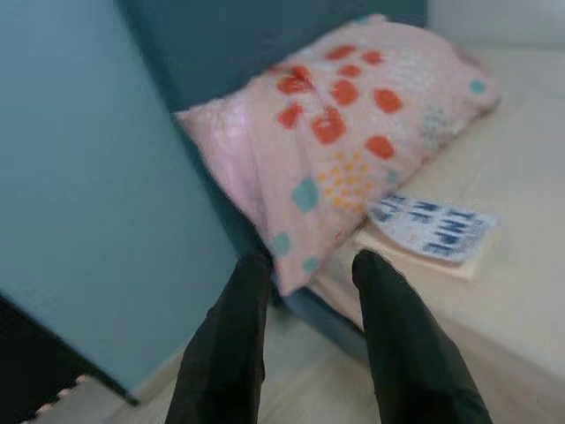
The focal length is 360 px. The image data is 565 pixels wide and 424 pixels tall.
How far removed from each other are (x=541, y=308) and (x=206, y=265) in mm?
714

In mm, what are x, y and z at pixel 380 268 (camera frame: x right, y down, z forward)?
(25, 14, 92)

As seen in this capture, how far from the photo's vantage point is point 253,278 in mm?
89

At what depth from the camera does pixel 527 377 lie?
452 mm

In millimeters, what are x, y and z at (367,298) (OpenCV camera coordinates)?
(20, 21, 87)

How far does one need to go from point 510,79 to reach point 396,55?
0.358 metres

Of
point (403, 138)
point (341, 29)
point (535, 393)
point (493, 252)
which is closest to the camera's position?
point (535, 393)

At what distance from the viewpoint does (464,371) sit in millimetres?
66

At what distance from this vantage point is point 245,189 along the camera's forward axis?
2.180 ft

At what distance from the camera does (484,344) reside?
47.9 centimetres

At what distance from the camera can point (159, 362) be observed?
0.966 metres

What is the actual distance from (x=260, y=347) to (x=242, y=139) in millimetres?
583

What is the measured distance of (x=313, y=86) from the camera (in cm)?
66.9

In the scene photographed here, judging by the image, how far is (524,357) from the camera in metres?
0.449

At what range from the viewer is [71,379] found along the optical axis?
823 millimetres

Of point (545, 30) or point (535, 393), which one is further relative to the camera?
point (545, 30)

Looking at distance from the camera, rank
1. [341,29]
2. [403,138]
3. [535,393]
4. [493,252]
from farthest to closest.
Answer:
1. [341,29]
2. [403,138]
3. [493,252]
4. [535,393]

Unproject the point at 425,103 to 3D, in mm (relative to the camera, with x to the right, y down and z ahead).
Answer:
(276, -212, 703)

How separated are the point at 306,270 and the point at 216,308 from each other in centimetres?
53.2

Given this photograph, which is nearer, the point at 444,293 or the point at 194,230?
the point at 444,293

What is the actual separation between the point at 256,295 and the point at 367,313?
27 mm

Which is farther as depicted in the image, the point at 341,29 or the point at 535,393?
the point at 341,29

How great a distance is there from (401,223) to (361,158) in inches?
5.17
